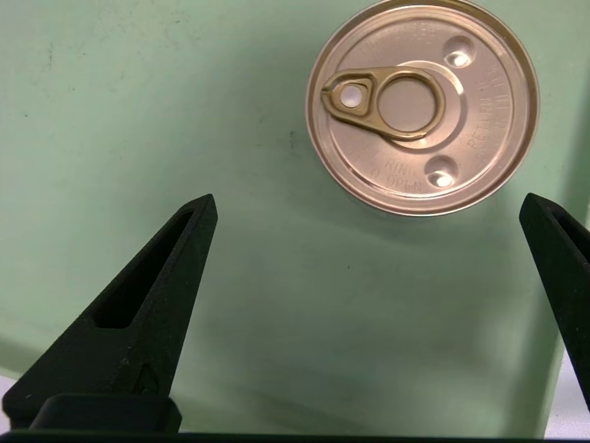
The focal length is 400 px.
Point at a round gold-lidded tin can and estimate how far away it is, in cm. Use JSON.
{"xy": [423, 96], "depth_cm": 11.7}
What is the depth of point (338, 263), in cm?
15.1
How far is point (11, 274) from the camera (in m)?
0.163
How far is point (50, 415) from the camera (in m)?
0.055
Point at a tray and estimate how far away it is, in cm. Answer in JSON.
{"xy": [120, 109], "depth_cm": 16.4}
